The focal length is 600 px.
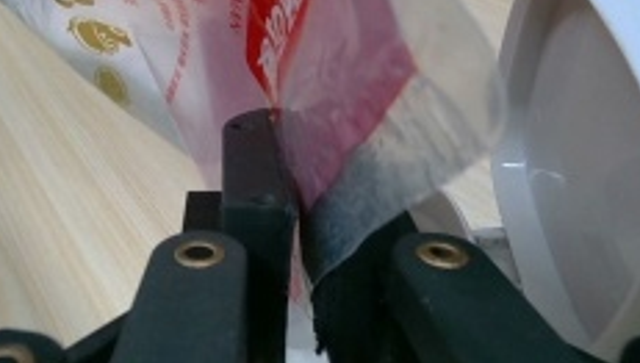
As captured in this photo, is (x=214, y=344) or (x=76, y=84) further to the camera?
(x=76, y=84)

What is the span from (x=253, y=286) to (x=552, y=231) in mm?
100

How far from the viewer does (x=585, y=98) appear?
0.138m

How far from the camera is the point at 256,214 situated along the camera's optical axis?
0.079 metres

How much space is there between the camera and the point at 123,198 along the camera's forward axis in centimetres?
32.8

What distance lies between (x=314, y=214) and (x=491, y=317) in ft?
0.094

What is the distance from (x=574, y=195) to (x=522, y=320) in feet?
0.285

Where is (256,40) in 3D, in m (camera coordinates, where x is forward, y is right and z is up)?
(0.093, -0.010, 0.022)

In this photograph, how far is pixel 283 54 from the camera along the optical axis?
0.287ft

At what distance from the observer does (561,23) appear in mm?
145

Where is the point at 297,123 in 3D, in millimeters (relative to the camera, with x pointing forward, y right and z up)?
(88, -3, 9)

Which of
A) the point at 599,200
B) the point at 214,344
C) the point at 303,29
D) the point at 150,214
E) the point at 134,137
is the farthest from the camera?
the point at 134,137

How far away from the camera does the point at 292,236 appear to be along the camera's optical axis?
0.265ft

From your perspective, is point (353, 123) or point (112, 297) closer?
point (353, 123)

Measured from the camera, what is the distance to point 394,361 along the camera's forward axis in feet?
0.256

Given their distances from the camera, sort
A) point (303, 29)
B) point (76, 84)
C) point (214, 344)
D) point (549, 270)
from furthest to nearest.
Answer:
1. point (76, 84)
2. point (549, 270)
3. point (303, 29)
4. point (214, 344)

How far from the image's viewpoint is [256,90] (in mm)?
105

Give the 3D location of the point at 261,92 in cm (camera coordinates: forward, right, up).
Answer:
(10.3, -1.0, 1.5)

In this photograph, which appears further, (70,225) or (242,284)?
(70,225)

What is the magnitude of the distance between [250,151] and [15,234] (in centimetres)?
28.0

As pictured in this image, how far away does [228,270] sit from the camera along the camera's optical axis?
7.0 centimetres

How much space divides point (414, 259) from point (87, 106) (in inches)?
13.85

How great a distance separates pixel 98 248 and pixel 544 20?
9.58 inches
